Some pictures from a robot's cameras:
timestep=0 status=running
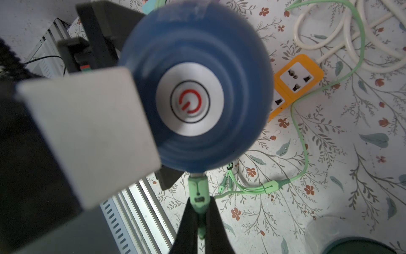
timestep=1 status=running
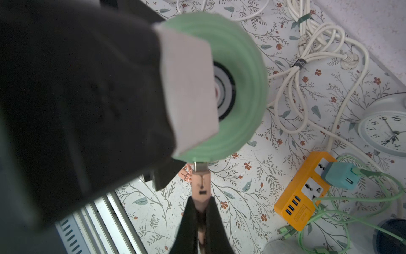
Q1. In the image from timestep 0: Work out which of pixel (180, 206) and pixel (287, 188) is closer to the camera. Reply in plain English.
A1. Pixel (180, 206) and pixel (287, 188) differ in depth, and the closer of them is pixel (287, 188).

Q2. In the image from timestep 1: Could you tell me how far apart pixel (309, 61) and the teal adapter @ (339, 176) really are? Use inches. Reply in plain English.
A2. The vector from pixel (309, 61) to the teal adapter @ (339, 176) has a length of 9in.

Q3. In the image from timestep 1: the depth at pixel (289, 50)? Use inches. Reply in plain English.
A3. The camera depth at pixel (289, 50) is 15in.

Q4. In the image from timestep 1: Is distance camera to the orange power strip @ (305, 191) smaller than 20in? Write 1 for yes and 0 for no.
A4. 1

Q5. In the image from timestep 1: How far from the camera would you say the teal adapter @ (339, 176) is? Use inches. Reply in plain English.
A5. The camera is separated from the teal adapter @ (339, 176) by 10in.

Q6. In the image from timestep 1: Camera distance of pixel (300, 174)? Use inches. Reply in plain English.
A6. The distance from the camera to pixel (300, 174) is 12in.

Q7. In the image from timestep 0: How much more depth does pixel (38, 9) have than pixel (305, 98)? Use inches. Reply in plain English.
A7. The depth of pixel (38, 9) minus the depth of pixel (305, 98) comes out to 7in.

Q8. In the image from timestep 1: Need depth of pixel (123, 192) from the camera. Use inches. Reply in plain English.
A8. The distance between the lens and pixel (123, 192) is 13in.

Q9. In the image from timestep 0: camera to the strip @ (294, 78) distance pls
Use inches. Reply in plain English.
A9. From where the picture was taken, the strip @ (294, 78) is about 9in away.

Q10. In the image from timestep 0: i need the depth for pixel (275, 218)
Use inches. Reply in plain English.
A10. The camera sees pixel (275, 218) at a depth of 9in.

